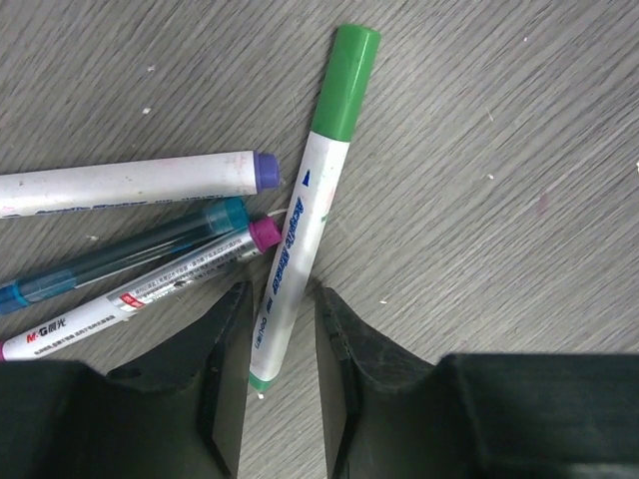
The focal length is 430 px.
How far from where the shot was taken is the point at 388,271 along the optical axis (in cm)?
15.5

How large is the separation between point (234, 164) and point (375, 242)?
0.183 ft

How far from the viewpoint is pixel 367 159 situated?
13.8 cm

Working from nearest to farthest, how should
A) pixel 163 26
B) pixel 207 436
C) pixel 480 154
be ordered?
pixel 207 436 < pixel 163 26 < pixel 480 154

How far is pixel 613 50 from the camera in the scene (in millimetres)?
137

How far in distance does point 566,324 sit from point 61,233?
18.8cm

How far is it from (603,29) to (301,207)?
105 mm

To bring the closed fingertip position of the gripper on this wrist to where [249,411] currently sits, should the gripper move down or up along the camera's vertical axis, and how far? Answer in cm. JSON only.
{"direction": "down", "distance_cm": 5.0}

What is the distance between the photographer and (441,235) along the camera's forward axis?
6.00 inches

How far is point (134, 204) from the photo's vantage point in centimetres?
12.5

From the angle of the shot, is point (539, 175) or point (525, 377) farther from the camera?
point (539, 175)

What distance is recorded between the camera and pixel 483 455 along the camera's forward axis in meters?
0.031

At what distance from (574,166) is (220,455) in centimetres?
14.2

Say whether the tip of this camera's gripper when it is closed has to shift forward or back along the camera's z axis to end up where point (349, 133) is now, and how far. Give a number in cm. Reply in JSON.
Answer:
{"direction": "back", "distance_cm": 2.3}

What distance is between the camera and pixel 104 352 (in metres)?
0.150

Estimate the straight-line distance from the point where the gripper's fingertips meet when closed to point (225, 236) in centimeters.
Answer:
3.0

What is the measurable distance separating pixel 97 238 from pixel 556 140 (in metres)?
0.153

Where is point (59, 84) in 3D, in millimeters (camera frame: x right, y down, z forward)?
(-73, -44, 116)

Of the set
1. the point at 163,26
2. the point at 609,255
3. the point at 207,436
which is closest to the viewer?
the point at 207,436

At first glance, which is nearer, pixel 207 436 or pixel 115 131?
pixel 207 436

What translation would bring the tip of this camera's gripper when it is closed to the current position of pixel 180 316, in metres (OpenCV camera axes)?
(-0.036, 0.009, 0.001)

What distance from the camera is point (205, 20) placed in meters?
0.116

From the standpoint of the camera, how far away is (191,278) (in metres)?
0.135

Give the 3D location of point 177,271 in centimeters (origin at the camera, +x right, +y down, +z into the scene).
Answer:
(-4.5, 1.0, 13.4)

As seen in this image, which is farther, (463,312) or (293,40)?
(463,312)

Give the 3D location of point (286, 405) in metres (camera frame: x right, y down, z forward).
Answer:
(-0.014, 0.066, 0.171)

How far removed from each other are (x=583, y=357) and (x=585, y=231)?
14.5cm
